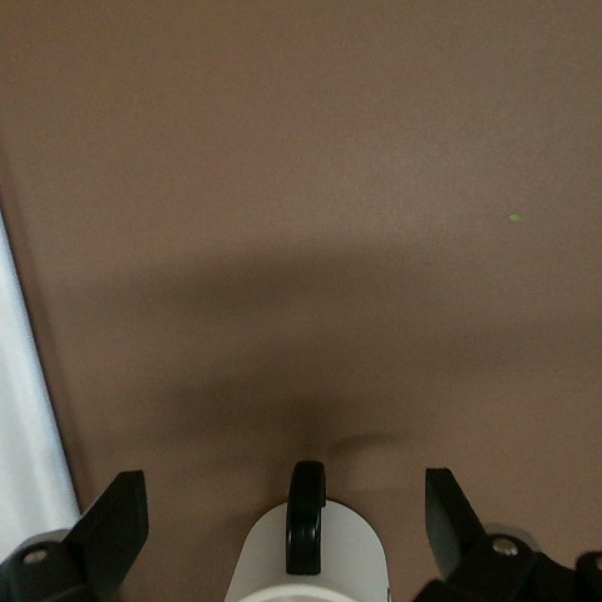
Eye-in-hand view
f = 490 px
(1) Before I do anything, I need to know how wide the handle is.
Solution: Approx. 1.7 centimetres
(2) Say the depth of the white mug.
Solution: Approx. 23.2 centimetres
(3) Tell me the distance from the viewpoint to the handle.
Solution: Approx. 23.7 centimetres
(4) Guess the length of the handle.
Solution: Approx. 5.8 centimetres
